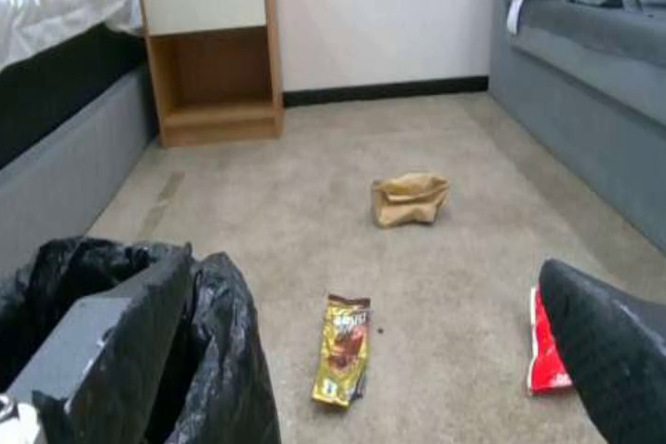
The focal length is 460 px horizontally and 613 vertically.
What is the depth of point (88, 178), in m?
1.119
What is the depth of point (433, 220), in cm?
103.2
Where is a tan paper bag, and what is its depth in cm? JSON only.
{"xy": [412, 197], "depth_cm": 104.4}
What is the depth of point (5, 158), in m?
0.866
